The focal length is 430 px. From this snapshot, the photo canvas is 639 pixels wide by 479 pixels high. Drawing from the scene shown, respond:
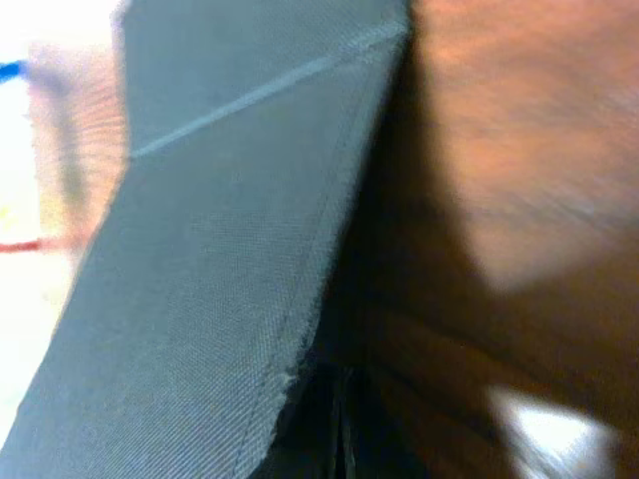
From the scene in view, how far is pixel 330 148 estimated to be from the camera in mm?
97

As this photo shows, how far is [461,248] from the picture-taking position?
0.075 m

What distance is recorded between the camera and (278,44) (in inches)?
4.72

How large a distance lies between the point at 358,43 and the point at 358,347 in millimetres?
69

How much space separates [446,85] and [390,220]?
0.091ft

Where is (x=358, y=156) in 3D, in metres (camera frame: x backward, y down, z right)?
(-0.089, -0.017, 0.008)

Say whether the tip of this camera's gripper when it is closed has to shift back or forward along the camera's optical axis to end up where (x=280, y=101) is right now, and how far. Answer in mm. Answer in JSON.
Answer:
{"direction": "forward", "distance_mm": 24}

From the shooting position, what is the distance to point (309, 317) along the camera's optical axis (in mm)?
87

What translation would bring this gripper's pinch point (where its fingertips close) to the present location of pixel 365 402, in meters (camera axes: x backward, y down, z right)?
(0.020, -0.006, 0.005)

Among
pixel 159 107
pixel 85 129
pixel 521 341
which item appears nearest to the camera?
pixel 521 341

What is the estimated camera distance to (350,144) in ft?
0.301

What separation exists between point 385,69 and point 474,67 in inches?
0.86

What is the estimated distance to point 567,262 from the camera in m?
0.060

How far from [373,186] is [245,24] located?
0.077 metres

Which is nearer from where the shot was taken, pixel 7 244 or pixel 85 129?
pixel 85 129

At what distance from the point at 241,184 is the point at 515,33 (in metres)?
0.080

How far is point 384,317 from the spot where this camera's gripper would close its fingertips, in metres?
0.021

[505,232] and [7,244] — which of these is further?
[7,244]

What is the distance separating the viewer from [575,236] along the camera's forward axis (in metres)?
0.059

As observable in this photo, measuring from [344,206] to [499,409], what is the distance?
4.7cm

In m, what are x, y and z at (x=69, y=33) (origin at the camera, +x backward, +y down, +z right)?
(-0.365, -0.172, -0.208)

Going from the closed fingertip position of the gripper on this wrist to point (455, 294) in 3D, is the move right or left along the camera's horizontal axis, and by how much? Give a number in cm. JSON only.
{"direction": "right", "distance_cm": 2.1}

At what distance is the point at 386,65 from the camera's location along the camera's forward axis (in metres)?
0.086

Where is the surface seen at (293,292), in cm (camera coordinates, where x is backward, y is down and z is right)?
(-9.2, 1.1, -0.5)

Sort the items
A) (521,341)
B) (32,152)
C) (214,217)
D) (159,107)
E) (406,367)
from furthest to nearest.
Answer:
(32,152) → (159,107) → (214,217) → (406,367) → (521,341)

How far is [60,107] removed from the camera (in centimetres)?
44.4

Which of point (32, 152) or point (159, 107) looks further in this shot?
point (32, 152)
